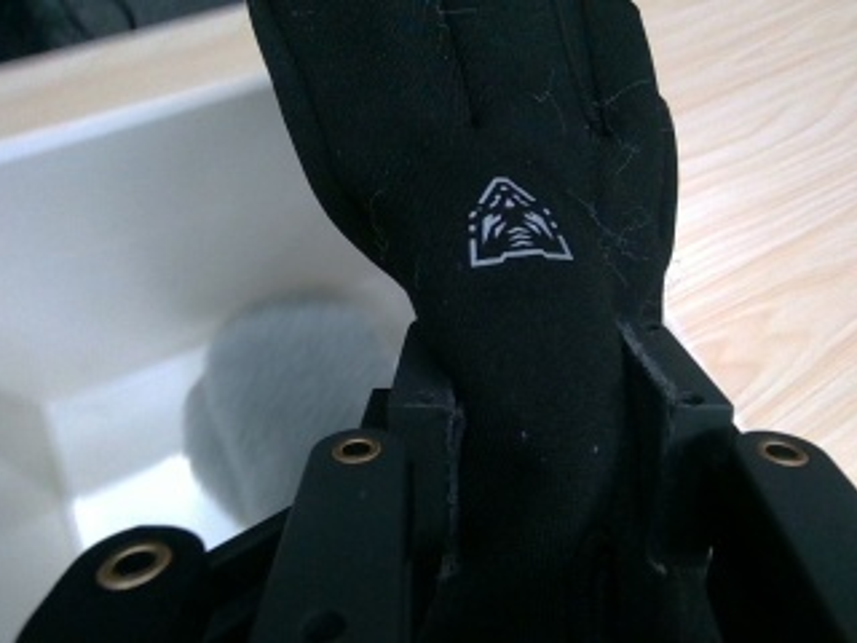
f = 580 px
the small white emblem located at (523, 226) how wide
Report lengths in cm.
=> 1.3 centimeters
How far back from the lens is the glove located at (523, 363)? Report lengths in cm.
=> 8.3 centimeters
